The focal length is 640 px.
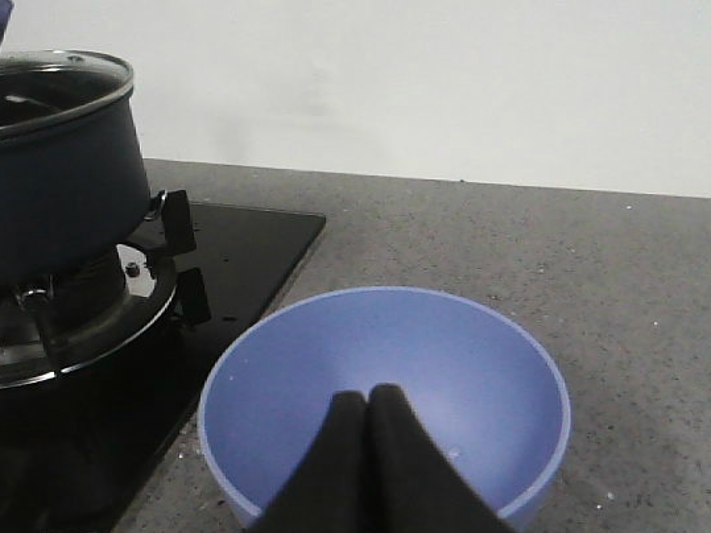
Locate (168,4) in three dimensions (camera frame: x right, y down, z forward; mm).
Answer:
(-175, -246, 612)

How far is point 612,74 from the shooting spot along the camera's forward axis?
545 mm

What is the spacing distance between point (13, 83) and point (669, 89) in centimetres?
48.9

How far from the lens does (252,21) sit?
1.964ft

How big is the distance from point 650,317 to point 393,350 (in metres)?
0.200

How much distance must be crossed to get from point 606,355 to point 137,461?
269 millimetres

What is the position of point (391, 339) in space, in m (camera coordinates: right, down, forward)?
(0.017, 0.036, 0.315)

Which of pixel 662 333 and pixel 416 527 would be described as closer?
pixel 416 527

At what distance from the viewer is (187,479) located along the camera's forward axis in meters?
0.324

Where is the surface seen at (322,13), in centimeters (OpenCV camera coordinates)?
(-2.9, -22.6, 57.9)

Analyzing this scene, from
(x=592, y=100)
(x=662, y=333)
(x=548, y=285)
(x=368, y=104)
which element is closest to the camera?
(x=662, y=333)

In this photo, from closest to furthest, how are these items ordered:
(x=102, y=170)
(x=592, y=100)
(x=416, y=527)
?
(x=416, y=527)
(x=102, y=170)
(x=592, y=100)

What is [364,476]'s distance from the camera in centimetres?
8.8

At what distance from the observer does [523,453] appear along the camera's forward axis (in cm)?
26.1

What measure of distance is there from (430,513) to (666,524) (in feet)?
0.865

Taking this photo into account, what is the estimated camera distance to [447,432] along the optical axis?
0.298m

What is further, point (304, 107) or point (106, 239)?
point (304, 107)

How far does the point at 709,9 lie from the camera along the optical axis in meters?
0.504

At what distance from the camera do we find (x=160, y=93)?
0.660m

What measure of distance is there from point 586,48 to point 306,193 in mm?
273

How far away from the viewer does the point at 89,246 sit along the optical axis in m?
0.372

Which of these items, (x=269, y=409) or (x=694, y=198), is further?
(x=694, y=198)

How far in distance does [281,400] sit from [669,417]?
0.675ft
